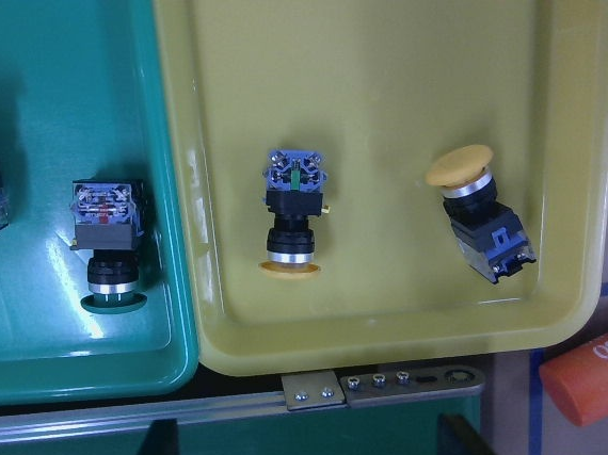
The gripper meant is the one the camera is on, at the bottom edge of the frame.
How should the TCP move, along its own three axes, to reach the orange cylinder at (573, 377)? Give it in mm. right 186 mm, down 39 mm and forward 158 mm
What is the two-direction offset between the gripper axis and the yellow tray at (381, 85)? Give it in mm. right 55 mm and up 144 mm
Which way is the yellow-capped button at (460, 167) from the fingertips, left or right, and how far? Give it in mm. right 92 mm
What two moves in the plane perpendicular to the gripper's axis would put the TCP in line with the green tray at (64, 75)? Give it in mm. left 130 mm and up 147 mm
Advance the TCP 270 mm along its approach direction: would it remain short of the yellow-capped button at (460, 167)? no
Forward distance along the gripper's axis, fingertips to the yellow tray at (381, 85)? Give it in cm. about 15.4 cm
